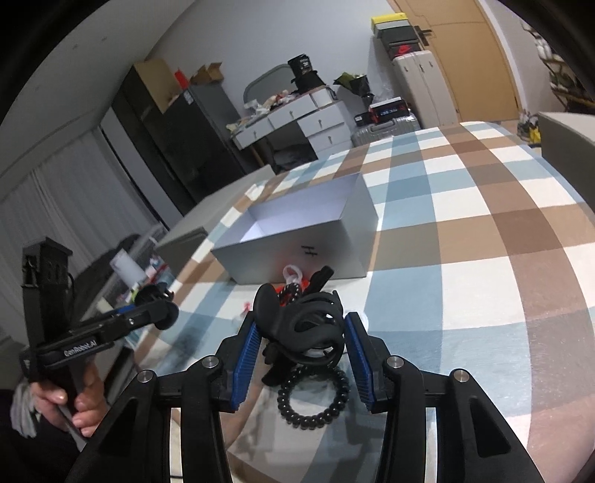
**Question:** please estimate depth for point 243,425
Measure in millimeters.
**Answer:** Point 243,425 sits about 139 mm away.

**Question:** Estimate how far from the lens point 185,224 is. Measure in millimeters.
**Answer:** It's about 689 mm away.

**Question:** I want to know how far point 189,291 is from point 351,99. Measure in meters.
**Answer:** My estimate is 2.003 m.

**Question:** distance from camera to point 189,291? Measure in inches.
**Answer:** Roughly 14.8 in from the viewpoint.

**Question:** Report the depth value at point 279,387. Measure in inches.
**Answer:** 6.2 in, roughly.

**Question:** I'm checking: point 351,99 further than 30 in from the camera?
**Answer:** Yes.

